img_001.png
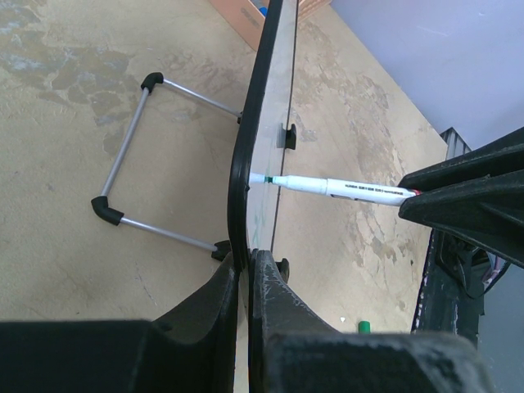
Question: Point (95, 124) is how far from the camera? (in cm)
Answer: 29.3

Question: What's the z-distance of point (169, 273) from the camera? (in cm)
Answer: 27.6

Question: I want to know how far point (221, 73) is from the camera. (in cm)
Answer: 41.1

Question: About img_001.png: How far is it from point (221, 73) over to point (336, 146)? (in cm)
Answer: 18.1

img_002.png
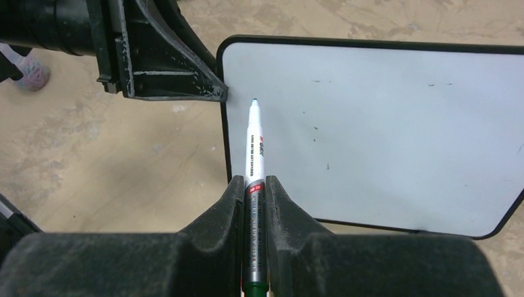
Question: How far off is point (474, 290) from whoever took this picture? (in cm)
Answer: 3.1

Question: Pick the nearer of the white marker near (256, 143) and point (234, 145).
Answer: white marker near (256, 143)

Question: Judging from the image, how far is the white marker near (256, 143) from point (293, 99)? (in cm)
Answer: 11.9

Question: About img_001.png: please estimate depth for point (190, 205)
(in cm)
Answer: 31.3

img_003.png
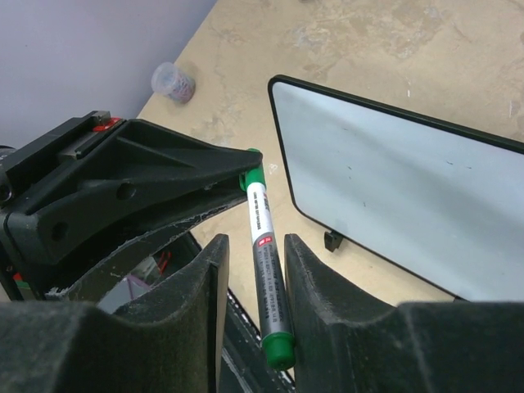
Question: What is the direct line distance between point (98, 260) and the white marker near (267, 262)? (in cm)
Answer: 8.2

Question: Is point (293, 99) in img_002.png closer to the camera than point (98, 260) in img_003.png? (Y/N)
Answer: N

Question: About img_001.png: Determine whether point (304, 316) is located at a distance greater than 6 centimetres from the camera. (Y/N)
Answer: Y

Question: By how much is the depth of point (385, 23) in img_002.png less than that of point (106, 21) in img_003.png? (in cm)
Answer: 14.5

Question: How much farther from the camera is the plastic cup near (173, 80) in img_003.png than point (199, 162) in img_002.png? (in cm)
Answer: 22.0

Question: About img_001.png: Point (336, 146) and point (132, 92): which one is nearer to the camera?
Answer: point (132, 92)

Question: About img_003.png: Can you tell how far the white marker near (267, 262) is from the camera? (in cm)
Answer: 13.3

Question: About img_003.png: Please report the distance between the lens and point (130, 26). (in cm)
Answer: 64.1

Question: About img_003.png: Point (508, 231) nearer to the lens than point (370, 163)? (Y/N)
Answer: Y

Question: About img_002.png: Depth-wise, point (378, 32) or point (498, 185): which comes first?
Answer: point (498, 185)

